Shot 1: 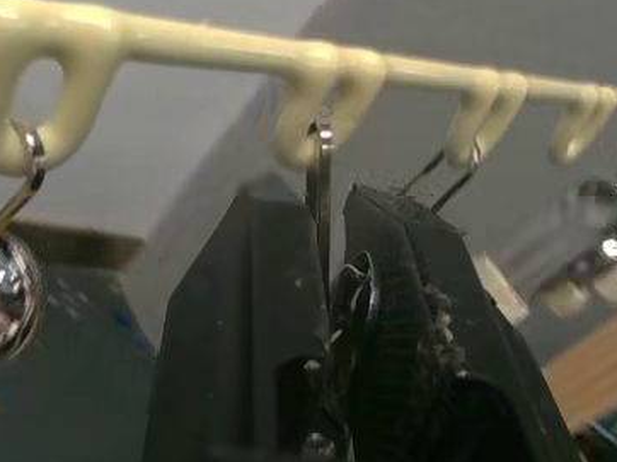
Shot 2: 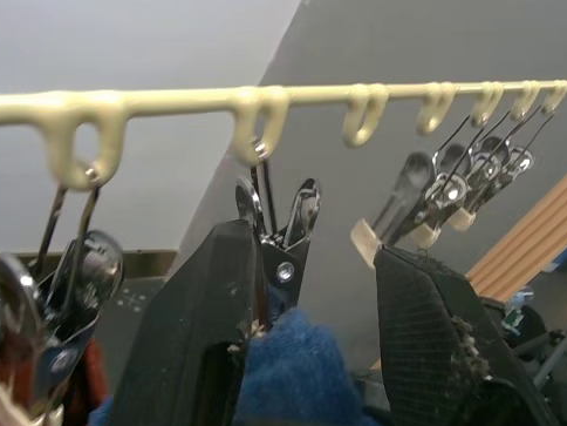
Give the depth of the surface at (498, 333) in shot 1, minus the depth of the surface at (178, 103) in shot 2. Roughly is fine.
-3cm
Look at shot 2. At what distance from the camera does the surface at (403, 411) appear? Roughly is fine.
8cm
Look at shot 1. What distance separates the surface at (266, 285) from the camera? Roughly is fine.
7cm
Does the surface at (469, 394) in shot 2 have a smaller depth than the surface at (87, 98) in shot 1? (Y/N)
Y
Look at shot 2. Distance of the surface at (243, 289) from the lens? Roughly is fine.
7cm
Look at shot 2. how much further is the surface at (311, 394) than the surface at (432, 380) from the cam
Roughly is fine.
3cm
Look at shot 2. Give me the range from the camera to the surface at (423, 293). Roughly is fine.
8cm
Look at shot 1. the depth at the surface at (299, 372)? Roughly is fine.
6cm
